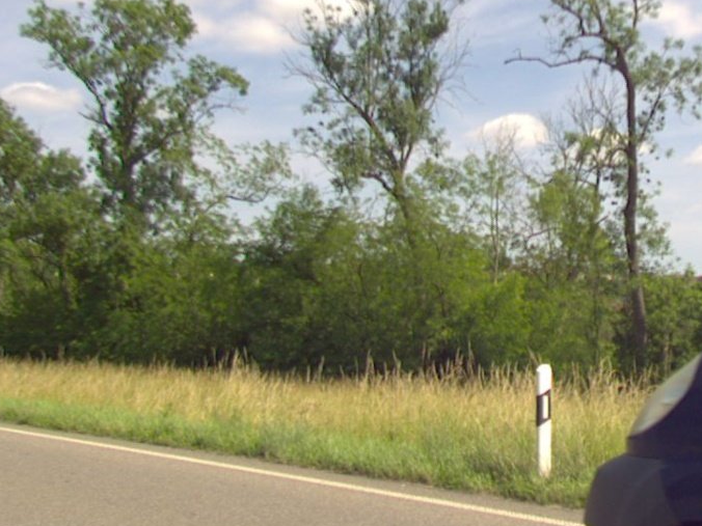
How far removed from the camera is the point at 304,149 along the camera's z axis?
137 ft

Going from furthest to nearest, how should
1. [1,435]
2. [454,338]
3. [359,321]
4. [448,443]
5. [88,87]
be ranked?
1. [88,87]
2. [359,321]
3. [454,338]
4. [1,435]
5. [448,443]

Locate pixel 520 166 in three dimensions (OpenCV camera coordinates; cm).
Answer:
(855, -472, 5156)

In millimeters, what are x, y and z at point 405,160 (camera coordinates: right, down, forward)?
(2592, -4651, 48592)

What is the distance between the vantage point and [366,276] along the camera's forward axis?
39864 millimetres

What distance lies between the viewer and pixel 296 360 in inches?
1790

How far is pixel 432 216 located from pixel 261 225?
11.3m

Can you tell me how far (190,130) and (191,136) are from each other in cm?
100

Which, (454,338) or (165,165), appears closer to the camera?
(454,338)

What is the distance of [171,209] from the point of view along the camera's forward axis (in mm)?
59937

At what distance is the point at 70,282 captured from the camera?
66.9 meters

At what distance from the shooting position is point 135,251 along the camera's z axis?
5462 cm

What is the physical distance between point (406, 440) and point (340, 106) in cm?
3500

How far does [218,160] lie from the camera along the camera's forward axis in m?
58.0

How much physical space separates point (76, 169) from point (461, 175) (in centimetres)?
2988

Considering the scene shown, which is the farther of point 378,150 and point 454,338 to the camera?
point 378,150

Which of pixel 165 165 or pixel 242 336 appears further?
pixel 165 165

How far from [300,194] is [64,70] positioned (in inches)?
702

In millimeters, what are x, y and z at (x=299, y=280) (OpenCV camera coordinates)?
(-2292, 819, 49434)

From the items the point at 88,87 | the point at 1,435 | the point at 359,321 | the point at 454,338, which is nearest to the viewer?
the point at 1,435

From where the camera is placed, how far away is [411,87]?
163ft

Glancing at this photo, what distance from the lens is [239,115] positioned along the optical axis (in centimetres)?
5777

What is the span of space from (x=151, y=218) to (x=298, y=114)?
17.1m
